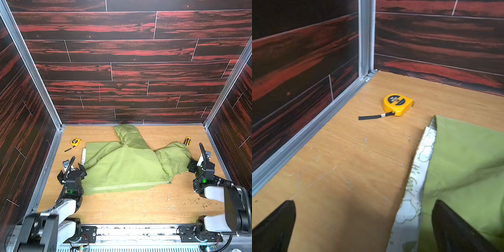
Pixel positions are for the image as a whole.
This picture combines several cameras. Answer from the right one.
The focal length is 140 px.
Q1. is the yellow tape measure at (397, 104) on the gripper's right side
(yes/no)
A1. yes

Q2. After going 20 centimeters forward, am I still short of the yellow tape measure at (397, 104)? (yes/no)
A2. yes

